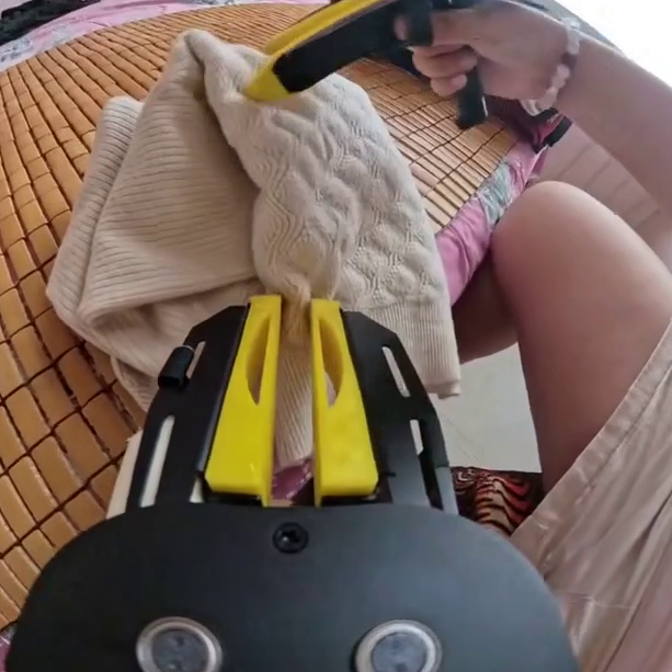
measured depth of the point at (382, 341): 10 cm
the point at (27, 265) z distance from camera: 18 cm
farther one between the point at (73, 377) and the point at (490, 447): the point at (490, 447)
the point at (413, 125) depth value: 47 cm
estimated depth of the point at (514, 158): 57 cm
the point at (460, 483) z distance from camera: 31 cm
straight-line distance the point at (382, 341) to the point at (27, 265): 31 cm
